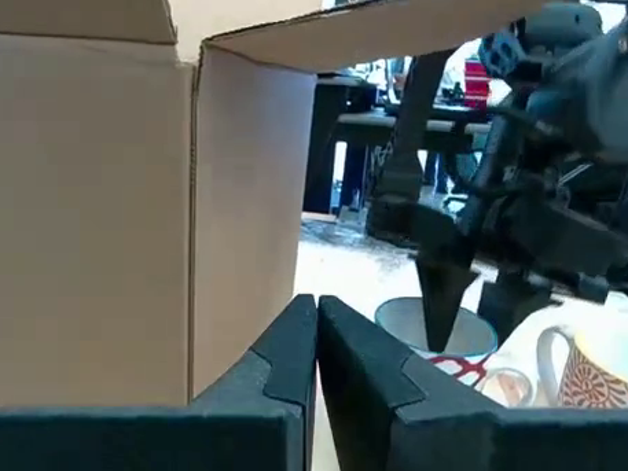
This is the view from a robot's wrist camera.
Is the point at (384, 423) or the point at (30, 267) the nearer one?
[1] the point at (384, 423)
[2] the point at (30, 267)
1
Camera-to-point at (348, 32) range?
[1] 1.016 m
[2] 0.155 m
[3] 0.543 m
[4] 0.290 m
2
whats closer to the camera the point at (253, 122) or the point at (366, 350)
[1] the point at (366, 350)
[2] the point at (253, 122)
1
